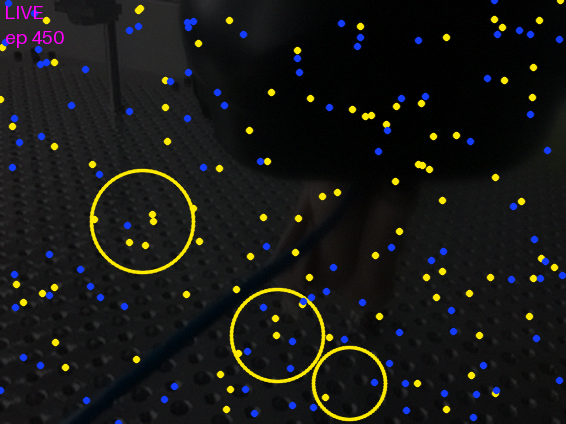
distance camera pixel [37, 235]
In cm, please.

37.2

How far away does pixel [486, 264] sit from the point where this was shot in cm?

37.4

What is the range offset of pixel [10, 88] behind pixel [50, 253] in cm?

29.6

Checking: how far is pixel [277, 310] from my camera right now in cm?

31.6

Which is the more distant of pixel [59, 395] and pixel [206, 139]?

pixel [206, 139]

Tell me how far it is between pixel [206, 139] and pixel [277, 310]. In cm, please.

27.7

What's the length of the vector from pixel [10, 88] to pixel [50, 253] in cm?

37.5

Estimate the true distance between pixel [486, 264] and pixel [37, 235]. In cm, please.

30.1

